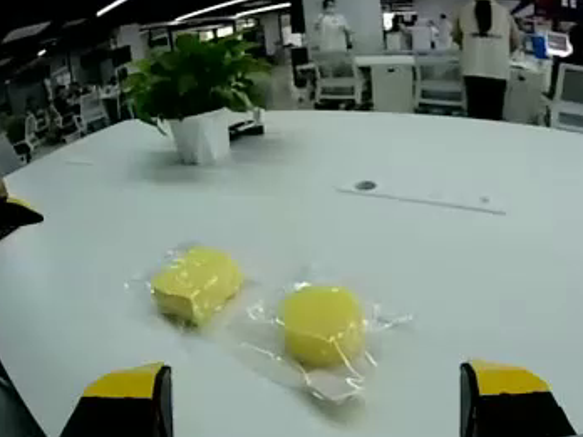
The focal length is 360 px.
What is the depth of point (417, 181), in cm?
62.9
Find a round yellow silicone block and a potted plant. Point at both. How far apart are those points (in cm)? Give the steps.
Round yellow silicone block: pixel (320, 315), depth ≈ 30.5 cm
Potted plant: pixel (183, 86), depth ≈ 70.4 cm
Difference in the image plane ≈ 46.9 cm
Depth difference = 70.4 - 30.5 = 39.9 cm
Straight-line distance = sqrt(difference in the image plane^2 + depth difference^2) = sqrt(46.9^2 + 39.9^2) = 61.6 cm
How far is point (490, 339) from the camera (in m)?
0.295
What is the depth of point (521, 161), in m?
0.668
